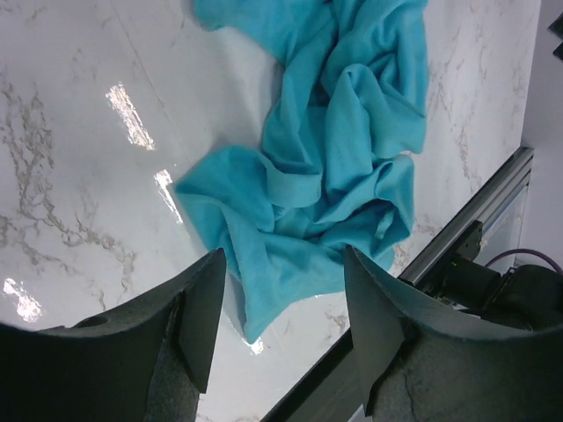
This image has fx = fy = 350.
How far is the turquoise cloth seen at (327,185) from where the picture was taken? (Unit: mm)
About 239 mm
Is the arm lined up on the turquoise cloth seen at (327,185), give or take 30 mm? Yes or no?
No
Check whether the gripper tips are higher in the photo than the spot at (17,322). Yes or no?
Yes
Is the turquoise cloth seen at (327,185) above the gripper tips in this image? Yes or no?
Yes
